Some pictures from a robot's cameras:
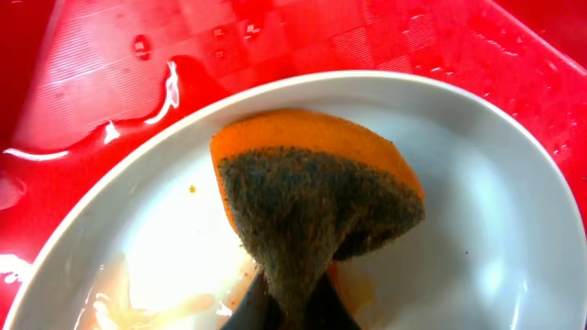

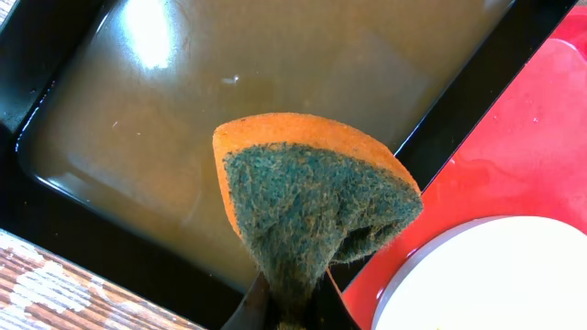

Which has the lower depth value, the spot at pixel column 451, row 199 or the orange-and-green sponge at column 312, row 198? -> The orange-and-green sponge at column 312, row 198
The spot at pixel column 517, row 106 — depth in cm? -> Approximately 19.1 cm
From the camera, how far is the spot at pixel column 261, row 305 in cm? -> Approximately 6.3 cm
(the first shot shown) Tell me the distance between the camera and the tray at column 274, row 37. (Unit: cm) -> Approximately 8.6 cm
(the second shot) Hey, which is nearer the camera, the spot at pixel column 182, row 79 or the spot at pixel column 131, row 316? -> The spot at pixel column 182, row 79
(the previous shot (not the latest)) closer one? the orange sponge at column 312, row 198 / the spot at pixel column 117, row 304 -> The orange sponge at column 312, row 198
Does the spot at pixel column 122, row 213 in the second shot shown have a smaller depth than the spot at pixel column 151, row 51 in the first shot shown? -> No
